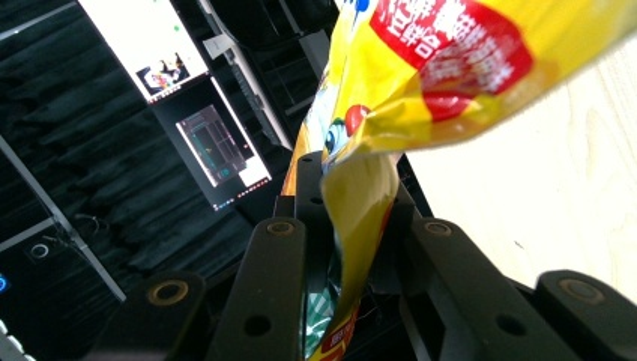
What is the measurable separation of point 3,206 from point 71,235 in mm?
452

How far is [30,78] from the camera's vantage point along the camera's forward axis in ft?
7.025

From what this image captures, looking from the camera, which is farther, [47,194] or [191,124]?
[47,194]

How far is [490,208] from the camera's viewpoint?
1.465ft

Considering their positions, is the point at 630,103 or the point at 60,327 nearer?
the point at 630,103

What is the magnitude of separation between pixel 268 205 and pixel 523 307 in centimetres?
198.7

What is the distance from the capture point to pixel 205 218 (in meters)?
2.390

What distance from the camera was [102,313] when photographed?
2.367 metres

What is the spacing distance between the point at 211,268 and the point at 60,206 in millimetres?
1115

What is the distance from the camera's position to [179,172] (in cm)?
230.6

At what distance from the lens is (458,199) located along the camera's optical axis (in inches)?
20.28

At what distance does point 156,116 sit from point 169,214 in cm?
85.1

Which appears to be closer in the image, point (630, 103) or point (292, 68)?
point (630, 103)

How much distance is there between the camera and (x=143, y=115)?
221.7 centimetres

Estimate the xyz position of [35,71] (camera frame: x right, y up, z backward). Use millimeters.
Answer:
(-1869, 723, -2137)

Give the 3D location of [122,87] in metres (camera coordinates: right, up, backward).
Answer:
(-1.319, 0.625, -2.180)

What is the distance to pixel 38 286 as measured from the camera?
226.8 centimetres

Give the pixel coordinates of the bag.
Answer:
[452, 68]
